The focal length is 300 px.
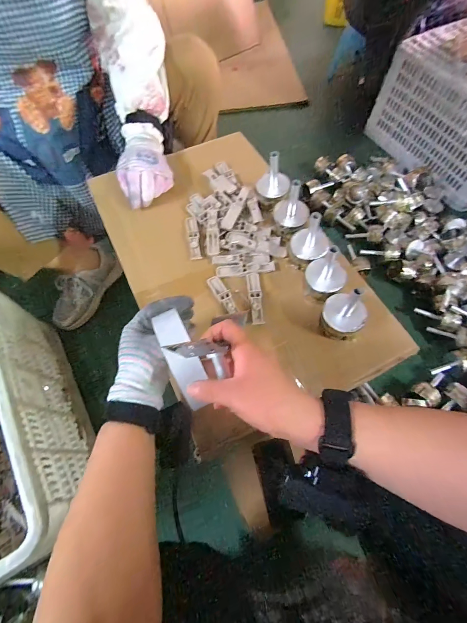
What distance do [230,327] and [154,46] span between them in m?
0.641

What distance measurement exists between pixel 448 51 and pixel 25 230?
4.371 ft

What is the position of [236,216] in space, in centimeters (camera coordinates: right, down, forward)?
(0.6, -17.6, 55.7)

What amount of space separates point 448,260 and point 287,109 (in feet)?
3.229

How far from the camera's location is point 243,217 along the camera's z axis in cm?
57.2

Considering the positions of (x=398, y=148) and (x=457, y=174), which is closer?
(x=457, y=174)

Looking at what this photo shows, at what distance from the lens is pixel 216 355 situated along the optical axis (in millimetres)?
311

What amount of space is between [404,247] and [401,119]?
557 millimetres

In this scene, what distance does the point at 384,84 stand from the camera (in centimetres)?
110.2

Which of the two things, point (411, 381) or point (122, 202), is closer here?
point (122, 202)

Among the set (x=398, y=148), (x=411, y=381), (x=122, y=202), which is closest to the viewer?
(x=122, y=202)

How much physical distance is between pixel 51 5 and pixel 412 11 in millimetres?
1046

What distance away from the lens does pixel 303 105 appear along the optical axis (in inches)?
53.57

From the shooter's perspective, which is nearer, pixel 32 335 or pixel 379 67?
pixel 32 335

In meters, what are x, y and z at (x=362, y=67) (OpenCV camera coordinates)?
(0.503, -0.952, 1.169)

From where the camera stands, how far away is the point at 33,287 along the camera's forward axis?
2.480 ft

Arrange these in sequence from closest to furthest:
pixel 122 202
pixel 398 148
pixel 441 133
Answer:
pixel 122 202 → pixel 441 133 → pixel 398 148

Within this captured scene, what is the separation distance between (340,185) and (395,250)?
1.033ft

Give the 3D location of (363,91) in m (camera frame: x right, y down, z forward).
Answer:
(0.521, -0.879, 1.201)

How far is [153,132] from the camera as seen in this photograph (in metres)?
0.613

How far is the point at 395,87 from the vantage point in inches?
41.90

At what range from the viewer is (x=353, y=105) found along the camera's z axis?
4.154 feet

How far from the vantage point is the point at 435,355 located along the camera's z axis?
2.675 ft
